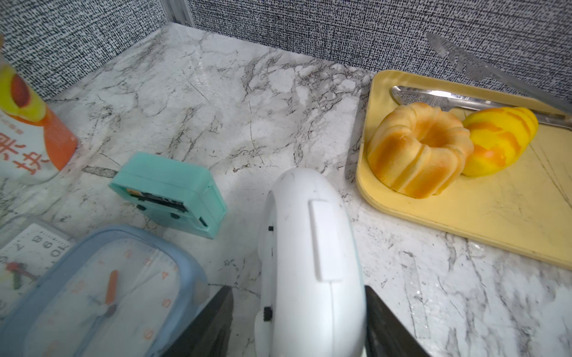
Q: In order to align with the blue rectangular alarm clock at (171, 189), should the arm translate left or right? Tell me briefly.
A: I'm going with left.
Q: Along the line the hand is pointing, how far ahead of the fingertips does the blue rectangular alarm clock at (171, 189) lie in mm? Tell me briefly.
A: 49 millimeters.
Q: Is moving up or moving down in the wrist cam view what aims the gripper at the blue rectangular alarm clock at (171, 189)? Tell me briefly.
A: Looks like up.
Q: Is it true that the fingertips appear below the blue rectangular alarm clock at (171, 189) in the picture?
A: Yes.
